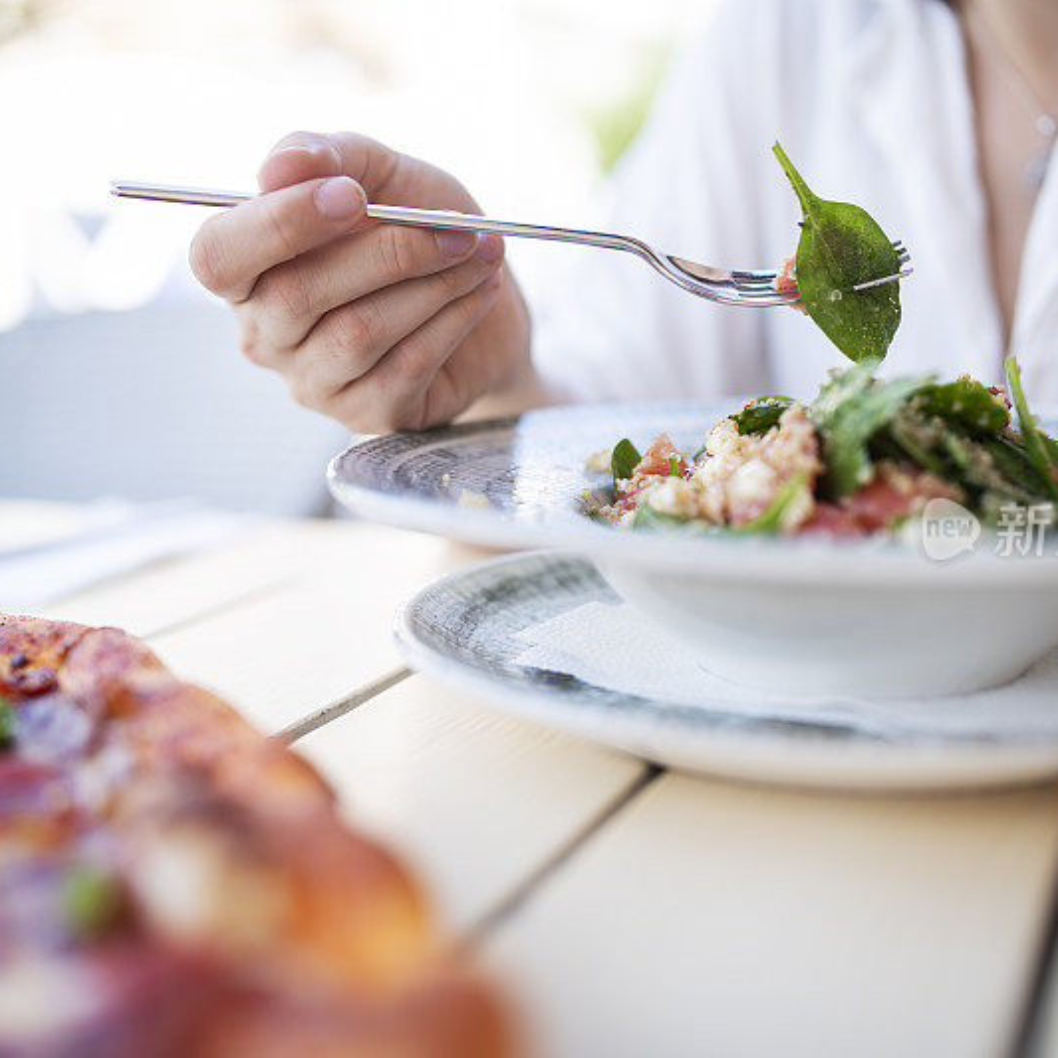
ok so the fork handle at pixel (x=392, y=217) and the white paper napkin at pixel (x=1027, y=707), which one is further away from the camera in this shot the fork handle
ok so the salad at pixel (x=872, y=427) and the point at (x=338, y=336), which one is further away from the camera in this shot the point at (x=338, y=336)
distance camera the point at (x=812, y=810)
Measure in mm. 354 millimetres
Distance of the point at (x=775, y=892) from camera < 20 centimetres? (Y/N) N
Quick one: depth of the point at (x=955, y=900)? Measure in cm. 31.9 centimetres
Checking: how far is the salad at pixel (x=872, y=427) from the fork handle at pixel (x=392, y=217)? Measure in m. 0.167 metres
